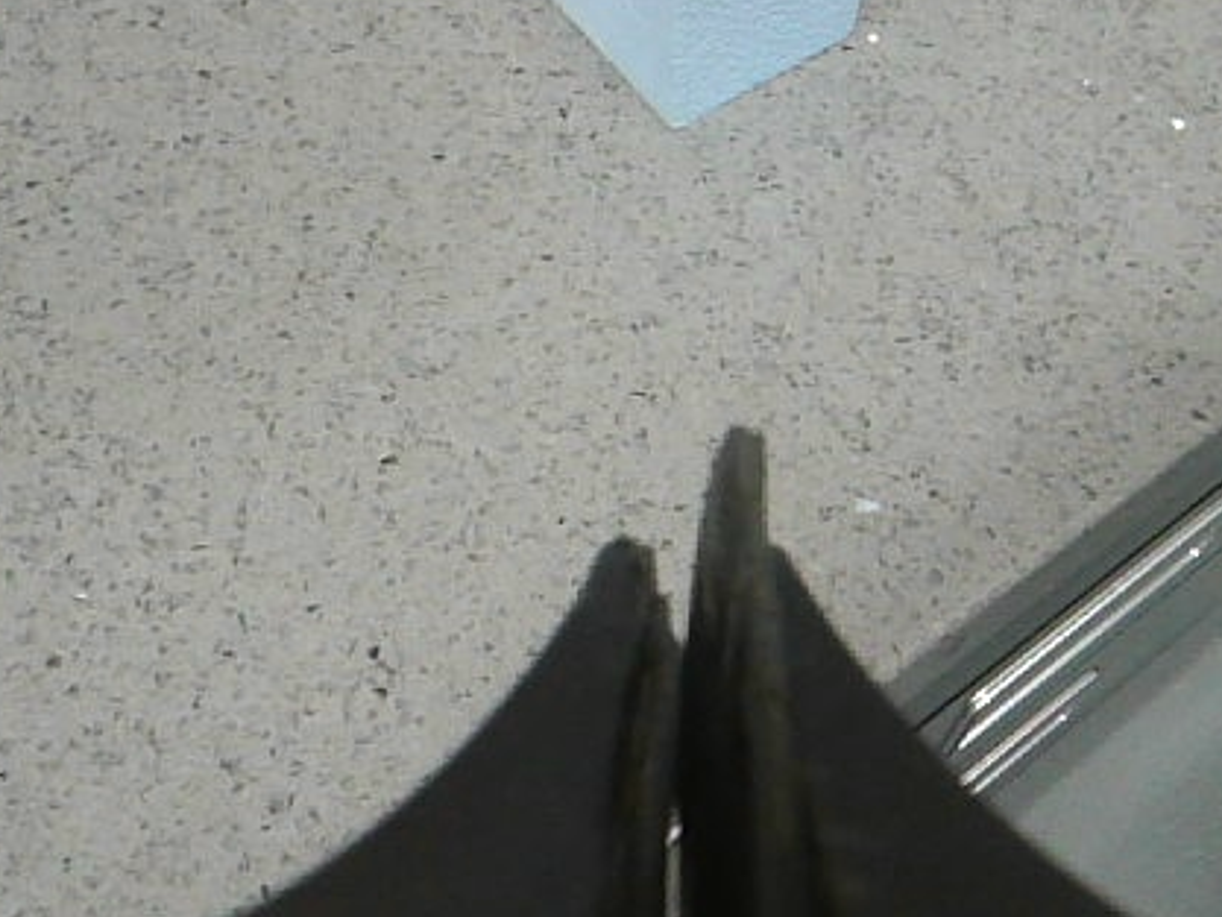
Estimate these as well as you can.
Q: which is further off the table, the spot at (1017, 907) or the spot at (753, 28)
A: The spot at (1017, 907)
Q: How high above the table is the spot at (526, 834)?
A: 19.7 centimetres
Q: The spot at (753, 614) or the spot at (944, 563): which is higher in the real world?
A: The spot at (753, 614)
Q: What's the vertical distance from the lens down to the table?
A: 27.4 centimetres
